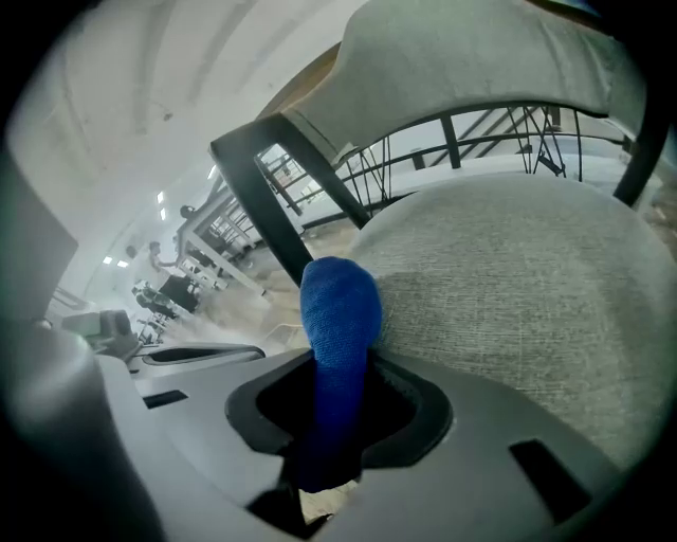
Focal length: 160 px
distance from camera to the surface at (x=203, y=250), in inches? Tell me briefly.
In camera coordinates, the surface at (x=203, y=250) has a depth of 33.2 in.

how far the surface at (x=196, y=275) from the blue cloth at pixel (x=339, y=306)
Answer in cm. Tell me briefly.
distance from the surface at (x=196, y=275) to the blue cloth at pixel (x=339, y=306) is roughly 306.1 cm

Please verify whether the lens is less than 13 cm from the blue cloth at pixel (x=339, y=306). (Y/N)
Y.

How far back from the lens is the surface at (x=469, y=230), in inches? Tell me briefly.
The range from the camera to the surface at (x=469, y=230) is 4.9 in.

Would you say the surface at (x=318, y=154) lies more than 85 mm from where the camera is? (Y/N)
Y.

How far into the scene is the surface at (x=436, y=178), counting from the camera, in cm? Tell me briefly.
The distance between the lens and the surface at (x=436, y=178) is 80.3 cm.

